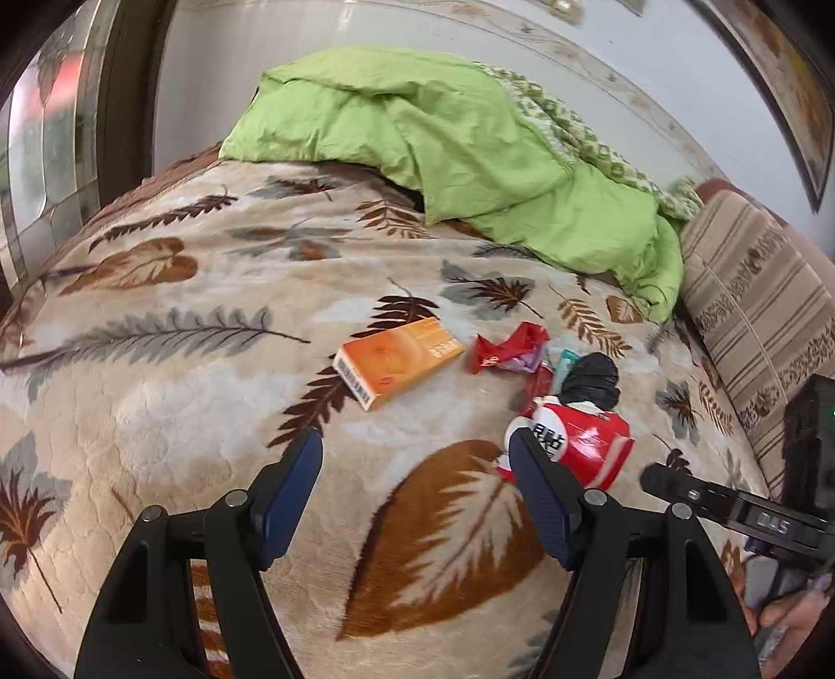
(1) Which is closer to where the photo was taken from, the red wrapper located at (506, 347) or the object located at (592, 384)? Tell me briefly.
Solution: Should be the object located at (592, 384).
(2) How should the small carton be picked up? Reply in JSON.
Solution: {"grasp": "close the jaws on two opposite sides", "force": "gentle, to avoid crushing it"}
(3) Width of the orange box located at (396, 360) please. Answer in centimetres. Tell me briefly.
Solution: Maybe 4.8 cm.
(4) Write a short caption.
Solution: A gripper reaches over a leaf-patterned bed cover with a small box and some crumpled wrappers on it.
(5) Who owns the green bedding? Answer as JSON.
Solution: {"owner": null, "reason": "can't tell from the photo"}
